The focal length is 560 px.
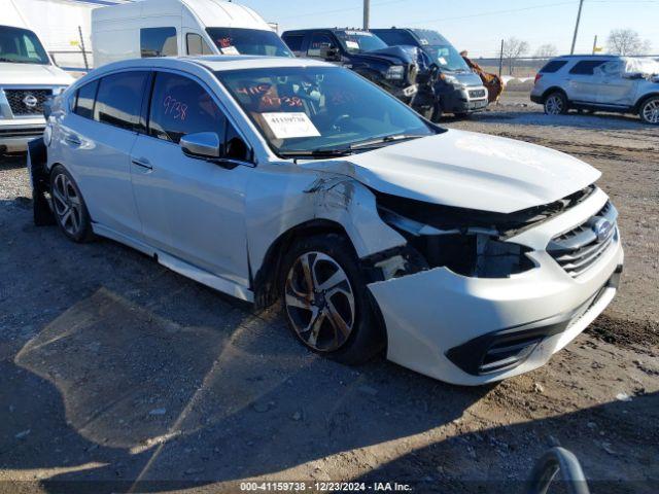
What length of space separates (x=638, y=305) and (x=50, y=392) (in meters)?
3.84

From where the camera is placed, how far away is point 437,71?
44.8ft

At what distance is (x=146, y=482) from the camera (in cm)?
245

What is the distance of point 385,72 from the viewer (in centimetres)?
1237

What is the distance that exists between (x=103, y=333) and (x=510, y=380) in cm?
258

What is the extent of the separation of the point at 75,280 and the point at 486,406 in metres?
3.37

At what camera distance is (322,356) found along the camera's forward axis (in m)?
3.29

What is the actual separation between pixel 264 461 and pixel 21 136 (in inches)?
305

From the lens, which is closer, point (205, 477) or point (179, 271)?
point (205, 477)

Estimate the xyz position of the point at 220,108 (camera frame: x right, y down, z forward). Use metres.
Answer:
(-0.70, -0.89, 3.57)

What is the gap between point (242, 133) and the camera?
11.2 feet

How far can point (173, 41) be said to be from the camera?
984cm

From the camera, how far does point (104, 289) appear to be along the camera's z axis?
4.37 metres

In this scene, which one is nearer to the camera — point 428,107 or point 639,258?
point 639,258

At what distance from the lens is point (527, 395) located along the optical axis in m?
2.96

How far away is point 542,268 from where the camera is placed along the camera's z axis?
8.61 feet

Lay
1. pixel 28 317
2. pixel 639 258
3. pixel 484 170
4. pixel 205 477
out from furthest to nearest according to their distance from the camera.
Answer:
pixel 639 258 > pixel 28 317 > pixel 484 170 > pixel 205 477

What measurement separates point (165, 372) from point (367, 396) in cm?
119

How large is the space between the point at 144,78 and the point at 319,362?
101 inches

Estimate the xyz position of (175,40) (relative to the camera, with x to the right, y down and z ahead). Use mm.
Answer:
(-2709, -3633, 9797)

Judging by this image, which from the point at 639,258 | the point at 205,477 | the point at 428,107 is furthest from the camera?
the point at 428,107

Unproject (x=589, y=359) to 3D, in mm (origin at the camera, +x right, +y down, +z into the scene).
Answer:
(1531, 664, 3277)
